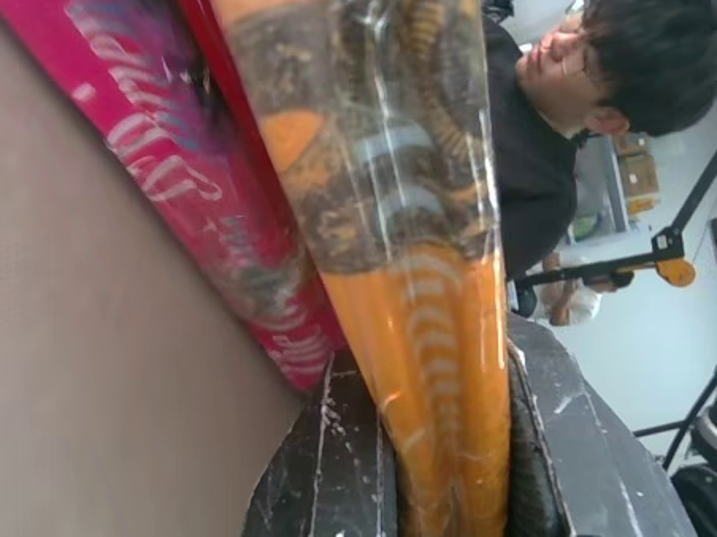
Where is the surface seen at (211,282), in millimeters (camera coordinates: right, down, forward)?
(-49, 5, 210)

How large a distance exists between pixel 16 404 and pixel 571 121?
97.7 cm

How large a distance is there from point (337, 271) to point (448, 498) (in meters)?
0.028

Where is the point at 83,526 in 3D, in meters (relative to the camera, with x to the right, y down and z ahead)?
(-0.066, 0.062, 0.146)

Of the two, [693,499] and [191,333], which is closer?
[191,333]

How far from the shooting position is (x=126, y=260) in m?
0.182

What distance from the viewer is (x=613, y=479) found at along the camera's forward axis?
0.194ft

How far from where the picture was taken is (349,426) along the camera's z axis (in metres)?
0.067

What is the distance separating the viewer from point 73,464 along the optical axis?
14.8 centimetres

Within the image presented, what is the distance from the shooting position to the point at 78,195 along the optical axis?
0.170 meters

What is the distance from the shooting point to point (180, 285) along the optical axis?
0.659 ft

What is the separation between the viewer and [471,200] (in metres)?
0.059

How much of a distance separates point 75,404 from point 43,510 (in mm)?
26

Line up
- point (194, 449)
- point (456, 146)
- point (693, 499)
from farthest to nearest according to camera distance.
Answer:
point (693, 499) → point (194, 449) → point (456, 146)

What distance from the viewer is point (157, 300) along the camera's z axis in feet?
0.622

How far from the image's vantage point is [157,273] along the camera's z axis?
0.192 m

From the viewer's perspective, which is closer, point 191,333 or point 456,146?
point 456,146

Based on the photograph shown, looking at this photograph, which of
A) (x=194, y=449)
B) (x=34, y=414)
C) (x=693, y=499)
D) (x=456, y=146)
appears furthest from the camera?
(x=693, y=499)

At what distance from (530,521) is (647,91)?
3.363ft

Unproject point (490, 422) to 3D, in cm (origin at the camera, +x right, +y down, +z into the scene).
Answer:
(1.3, 1.6, 6.2)

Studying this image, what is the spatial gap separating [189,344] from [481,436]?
15.1cm

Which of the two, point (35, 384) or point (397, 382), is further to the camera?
point (35, 384)
